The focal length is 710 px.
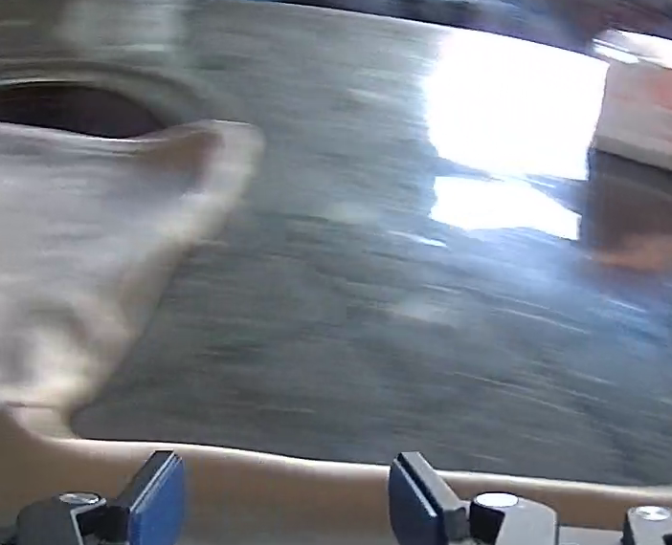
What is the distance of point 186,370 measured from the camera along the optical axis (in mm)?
240

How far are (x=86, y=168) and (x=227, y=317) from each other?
0.137m

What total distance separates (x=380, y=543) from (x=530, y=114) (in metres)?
0.333

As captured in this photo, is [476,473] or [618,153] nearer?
[476,473]

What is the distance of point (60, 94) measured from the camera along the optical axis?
0.428 m

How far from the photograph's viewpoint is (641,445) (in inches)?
8.92

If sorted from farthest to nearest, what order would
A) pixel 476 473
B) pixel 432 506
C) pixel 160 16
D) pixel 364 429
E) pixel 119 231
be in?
pixel 160 16 > pixel 119 231 > pixel 364 429 > pixel 476 473 > pixel 432 506

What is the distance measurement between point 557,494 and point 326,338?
0.342 ft

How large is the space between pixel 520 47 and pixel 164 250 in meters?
0.398

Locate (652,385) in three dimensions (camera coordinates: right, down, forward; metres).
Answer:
(0.121, 0.042, 0.251)

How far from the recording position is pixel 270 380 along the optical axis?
240 millimetres

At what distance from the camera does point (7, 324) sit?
242 millimetres

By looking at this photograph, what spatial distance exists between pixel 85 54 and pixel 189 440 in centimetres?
36.8

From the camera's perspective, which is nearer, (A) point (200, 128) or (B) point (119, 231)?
(B) point (119, 231)

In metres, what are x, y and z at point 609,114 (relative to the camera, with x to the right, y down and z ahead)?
(0.162, -0.094, 0.394)

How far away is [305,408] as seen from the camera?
231mm

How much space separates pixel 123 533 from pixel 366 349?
168mm

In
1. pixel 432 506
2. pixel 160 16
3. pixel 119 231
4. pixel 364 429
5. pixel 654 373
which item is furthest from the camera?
pixel 160 16

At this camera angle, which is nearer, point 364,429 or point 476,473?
point 476,473

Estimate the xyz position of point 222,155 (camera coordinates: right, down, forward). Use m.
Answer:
(-0.053, -0.056, 0.331)

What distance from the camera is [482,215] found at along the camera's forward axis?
1.105 ft

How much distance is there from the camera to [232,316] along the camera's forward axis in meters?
0.265

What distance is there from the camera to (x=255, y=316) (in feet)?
0.872
